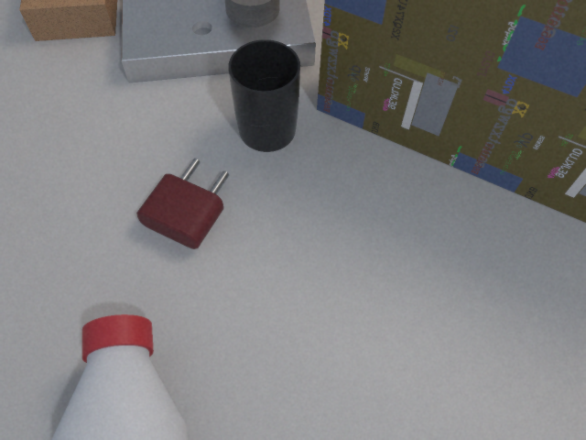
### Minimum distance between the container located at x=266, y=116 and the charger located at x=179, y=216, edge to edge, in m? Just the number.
0.026

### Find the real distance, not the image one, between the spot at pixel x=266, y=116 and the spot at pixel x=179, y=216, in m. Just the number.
0.071

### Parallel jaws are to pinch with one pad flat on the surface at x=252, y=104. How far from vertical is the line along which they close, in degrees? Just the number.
89

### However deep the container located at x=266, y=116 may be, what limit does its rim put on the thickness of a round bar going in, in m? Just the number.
0.035

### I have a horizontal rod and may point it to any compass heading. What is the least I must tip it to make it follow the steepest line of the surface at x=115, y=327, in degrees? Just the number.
11

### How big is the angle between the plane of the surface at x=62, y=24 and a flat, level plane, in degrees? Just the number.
90

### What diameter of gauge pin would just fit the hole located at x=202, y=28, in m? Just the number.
0.013

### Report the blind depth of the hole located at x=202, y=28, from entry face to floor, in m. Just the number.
0.005

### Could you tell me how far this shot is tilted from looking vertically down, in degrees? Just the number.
29

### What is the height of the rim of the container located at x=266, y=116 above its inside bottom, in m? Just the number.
0.048

